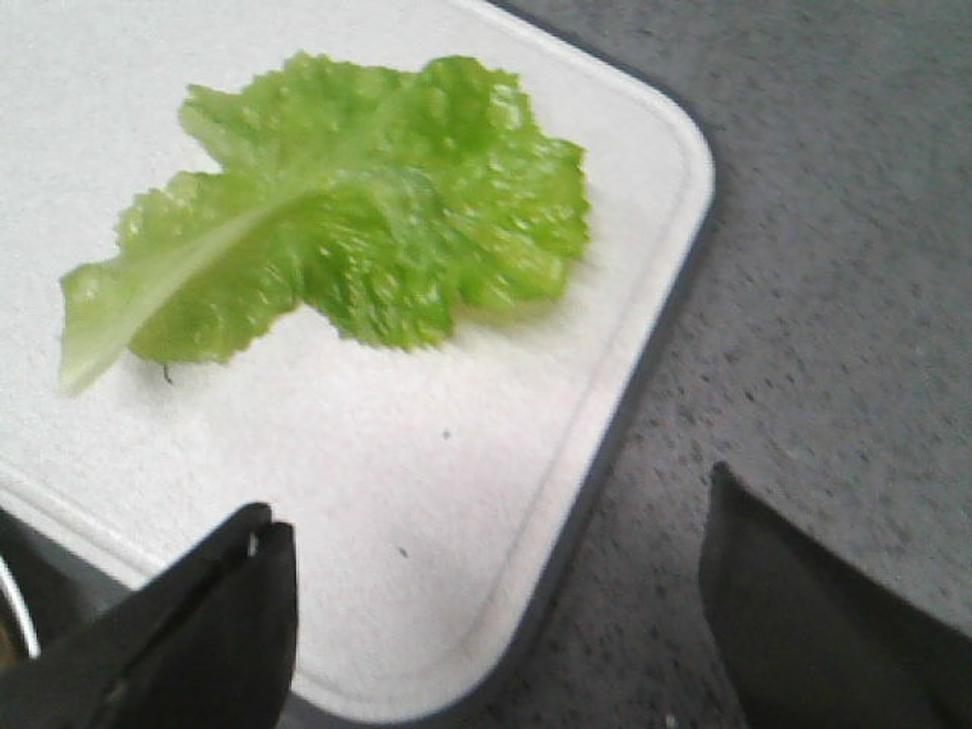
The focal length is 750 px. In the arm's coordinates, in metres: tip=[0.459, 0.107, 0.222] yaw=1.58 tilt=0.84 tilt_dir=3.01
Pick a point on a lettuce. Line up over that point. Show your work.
Lettuce: pixel (383, 198)
Spot straight below the gripper: (444, 624)
Gap right in the image ≈ -0.023 m
Gap up in the image ≈ 0.115 m
Image right, in the arm's axes = (cos(yaw), sin(yaw)) = (cos(1.58), sin(1.58)) = (-0.009, 1.000)
Image up, in the arm's axes = (-sin(yaw), cos(yaw)) = (-1.000, -0.009)
Move = gap right × image right + gap up × image up = -0.023 × (-0.009, 1.000) + 0.115 × (-1.000, -0.009) = (-0.115, -0.024) m
Goal = tip + move = (0.459, 0.107) + (-0.115, -0.024) = (0.344, 0.083) m
Distance to move = √((-0.115)² + (-0.024)²) = 0.117 m
Already lined up (within 0.02 m)? 0.117 ≥ 0.02, so no
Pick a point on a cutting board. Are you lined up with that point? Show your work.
Cutting board: pixel (427, 471)
Spot straight below the gripper: (444, 624)
Gap right in the image ≈ -0.006 m
Gap up in the image ≈ 0.041 m
Image right, in the arm's axes = (cos(yaw), sin(yaw)) = (cos(1.58), sin(1.58)) = (-0.009, 1.000)
Image up, in the arm's axes = (-sin(yaw), cos(yaw)) = (-1.000, -0.009)
Move = gap right × image right + gap up × image up = -0.006 × (-0.009, 1.000) + 0.041 × (-1.000, -0.009) = (-0.041, -0.006) m
Goal = tip + move = (0.459, 0.107) + (-0.041, -0.006) = (0.418, 0.101) m
Distance to move = √((-0.041)² + (-0.006)²) = 0.041 m
Lined up (within 0.02 m)? 0.041 ≥ 0.02, so no
